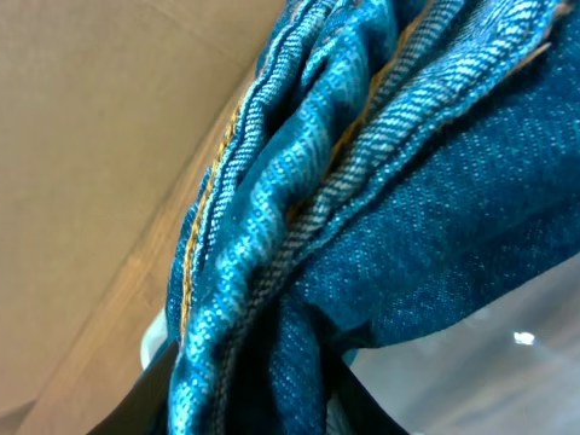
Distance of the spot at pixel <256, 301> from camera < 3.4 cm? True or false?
False
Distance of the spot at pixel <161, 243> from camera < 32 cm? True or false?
False
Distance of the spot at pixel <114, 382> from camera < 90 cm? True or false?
True
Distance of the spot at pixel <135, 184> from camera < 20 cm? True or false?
False
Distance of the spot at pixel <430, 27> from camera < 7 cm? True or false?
False
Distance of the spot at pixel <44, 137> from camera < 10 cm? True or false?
False
